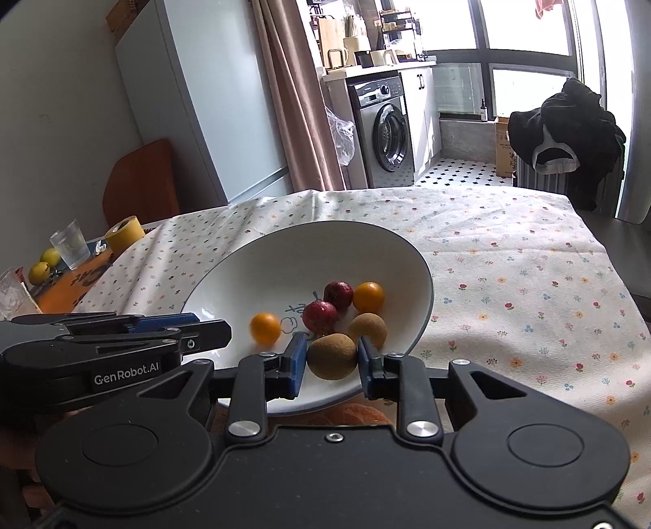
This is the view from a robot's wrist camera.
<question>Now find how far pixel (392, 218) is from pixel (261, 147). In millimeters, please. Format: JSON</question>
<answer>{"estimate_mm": 878}</answer>
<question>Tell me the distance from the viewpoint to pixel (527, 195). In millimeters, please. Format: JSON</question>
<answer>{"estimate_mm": 349}</answer>
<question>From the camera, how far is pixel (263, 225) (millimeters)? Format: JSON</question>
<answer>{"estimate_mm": 407}</answer>
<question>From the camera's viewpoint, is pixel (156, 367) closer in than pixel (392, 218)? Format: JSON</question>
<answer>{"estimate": true}</answer>
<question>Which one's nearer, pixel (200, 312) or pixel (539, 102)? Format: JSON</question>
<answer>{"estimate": "pixel (200, 312)"}</answer>
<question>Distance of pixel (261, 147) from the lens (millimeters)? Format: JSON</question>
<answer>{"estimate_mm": 1067}</answer>
